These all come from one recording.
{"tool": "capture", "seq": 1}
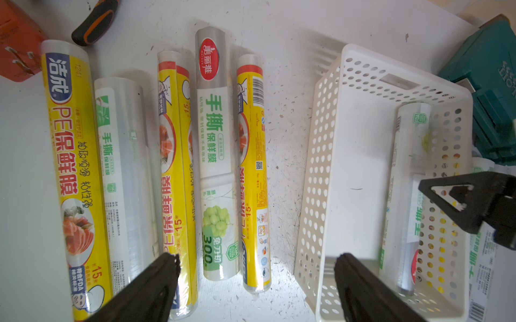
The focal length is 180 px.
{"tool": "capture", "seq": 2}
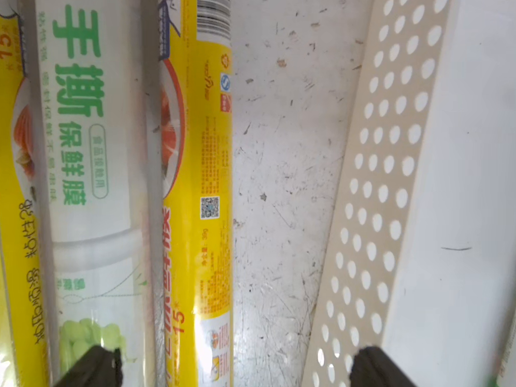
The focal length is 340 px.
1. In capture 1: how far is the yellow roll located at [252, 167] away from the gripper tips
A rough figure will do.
I'd put it at 157 millimeters.
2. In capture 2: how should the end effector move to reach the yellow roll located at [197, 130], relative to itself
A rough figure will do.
Shift 19 millimeters left, 27 millimeters up and 100 millimeters forward.
